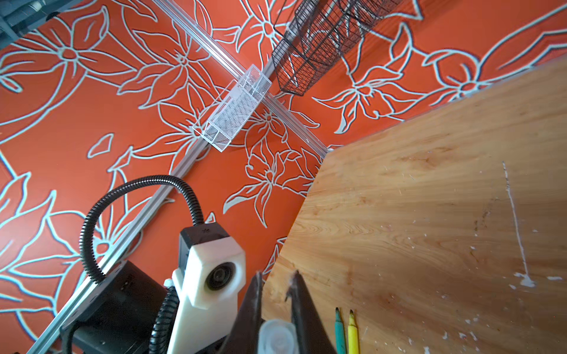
Of point [207, 200] and point [413, 136], which sits deeper in the scene? -> Of point [207, 200] and point [413, 136], the one with the larger depth is point [207, 200].
What's the depth of point [208, 270] in this frame? -> The camera's distance to point [208, 270] comes out to 11.4 cm.
Based on this photo, what's the distance between point [415, 268] and point [88, 104]? -> The 3D distance between point [415, 268] and point [88, 104] comes to 86.9 cm.
What's the distance to point [471, 193] from the camera position? -> Seen from the camera, point [471, 193] lies at a depth of 31.8 cm.
What's the front-to-back distance from point [415, 268] to point [49, 174], relative to the camera? -> The front-to-back separation from point [415, 268] back to point [49, 174] is 19.0 cm.
If I'm looking through this camera, how far away is point [88, 104]? -> In this image, the depth of point [88, 104] is roughly 57.0 cm.
